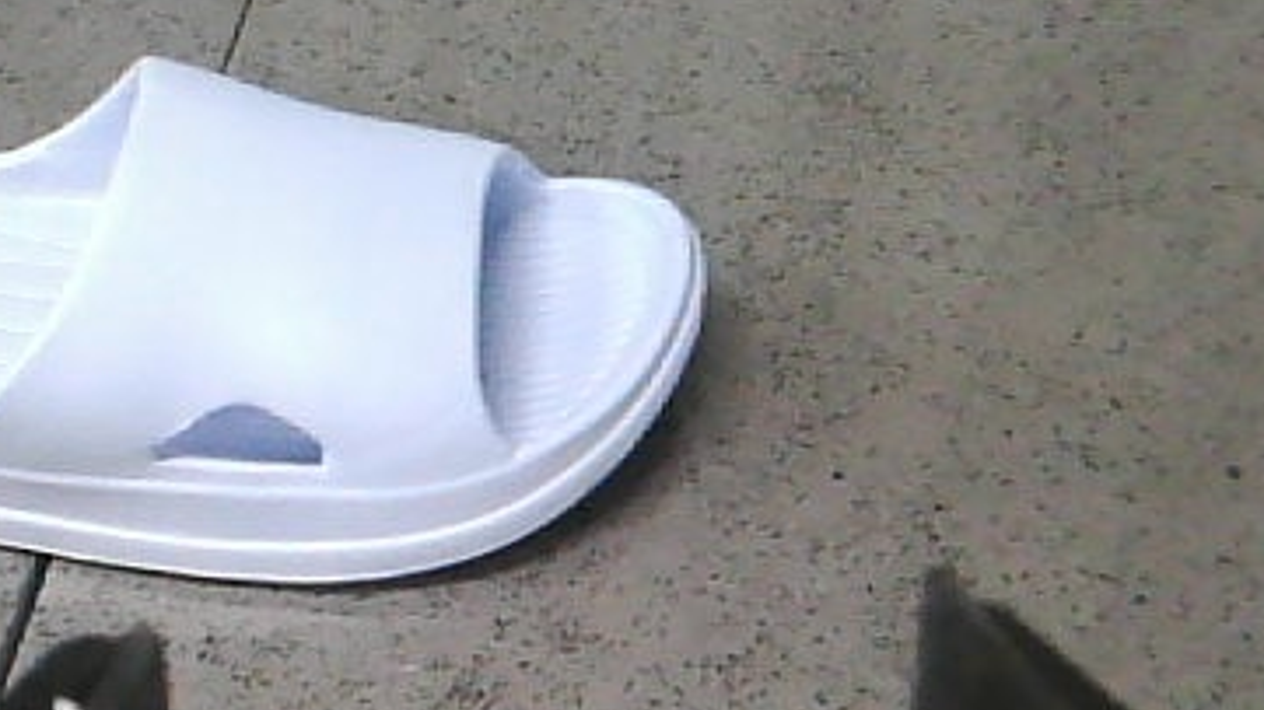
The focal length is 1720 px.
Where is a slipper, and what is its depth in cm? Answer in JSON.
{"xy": [243, 334], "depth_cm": 31.8}
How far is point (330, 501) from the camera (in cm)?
32.0
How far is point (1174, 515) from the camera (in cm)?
35.1
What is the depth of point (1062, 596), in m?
0.336
